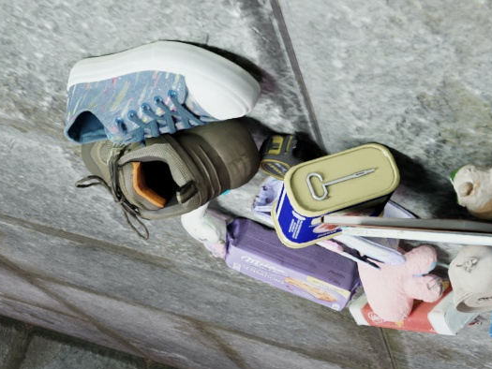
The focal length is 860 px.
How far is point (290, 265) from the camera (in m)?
1.16
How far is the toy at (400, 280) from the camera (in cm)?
105.0
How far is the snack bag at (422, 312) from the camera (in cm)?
112.2
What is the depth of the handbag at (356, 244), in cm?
97.0
